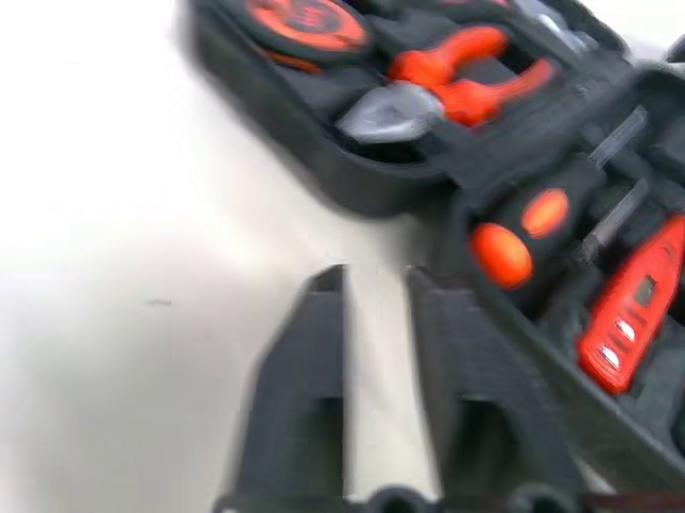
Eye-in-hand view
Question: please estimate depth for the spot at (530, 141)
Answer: The camera sees the spot at (530, 141) at a depth of 16.7 centimeters.

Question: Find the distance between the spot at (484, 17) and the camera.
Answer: The estimated depth of the spot at (484, 17) from the camera is 23.1 centimeters.

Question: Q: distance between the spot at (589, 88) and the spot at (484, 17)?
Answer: The distance separating the spot at (589, 88) and the spot at (484, 17) is roughly 7.1 centimeters.

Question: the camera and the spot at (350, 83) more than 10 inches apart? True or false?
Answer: false

